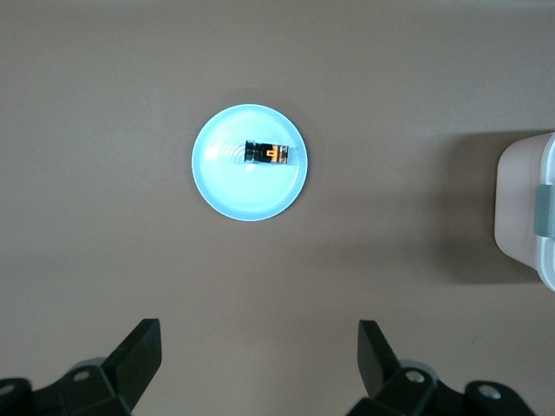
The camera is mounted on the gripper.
Looking at the plate, how wide is it, in inches?
Answer: My estimate is 7.3 inches.
What's the distance to the plate from the camera position, in inches?
Answer: The plate sits about 21.8 inches away.
Guess how far the switch is from the lens. I need it in inches.
Answer: About 20.3 inches.
